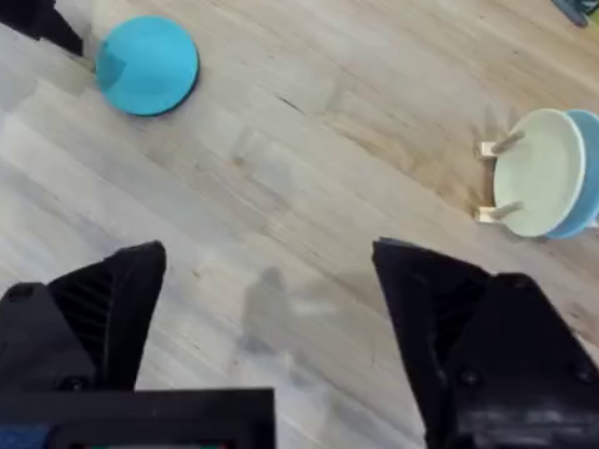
1. Camera-to-surface at 111,190 range?
A. 264 mm
B. 911 mm
C. 491 mm
D. 1691 mm
C. 491 mm
2. Camera-to-surface at 15,218 range?
A. 488 mm
B. 260 mm
C. 139 mm
A. 488 mm
3. Camera-to-surface at 64,248 range?
A. 1996 mm
B. 485 mm
C. 984 mm
B. 485 mm
4. Camera-to-surface at 73,127 range?
A. 2014 mm
B. 497 mm
C. 1000 mm
B. 497 mm
5. Camera-to-surface at 522,31 range?
A. 229 mm
B. 507 mm
C. 154 mm
D. 341 mm
B. 507 mm
6. Camera-to-surface at 4,119 range?
A. 1665 mm
B. 910 mm
C. 497 mm
D. 272 mm
C. 497 mm
7. Estimate, in the real 3D scene, the distance from the surface at 4,119 to the surface at 73,127.
A. 177 mm
B. 83 mm
B. 83 mm
8. Could you estimate how far the surface at 530,293 is from the camera?
A. 240 mm
B. 46 mm
C. 138 mm
D. 79 mm
C. 138 mm
